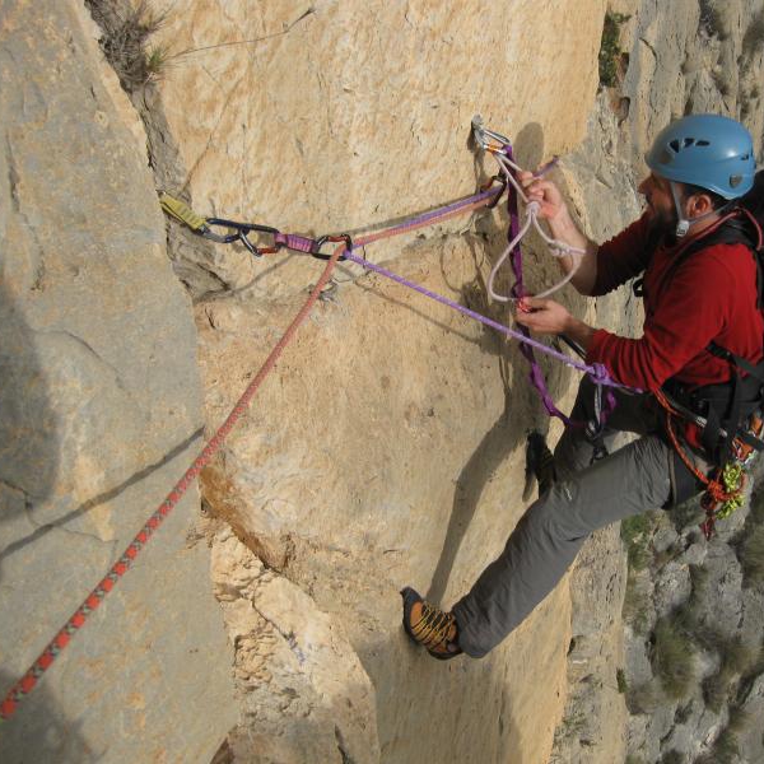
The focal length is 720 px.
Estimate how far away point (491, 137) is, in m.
3.344
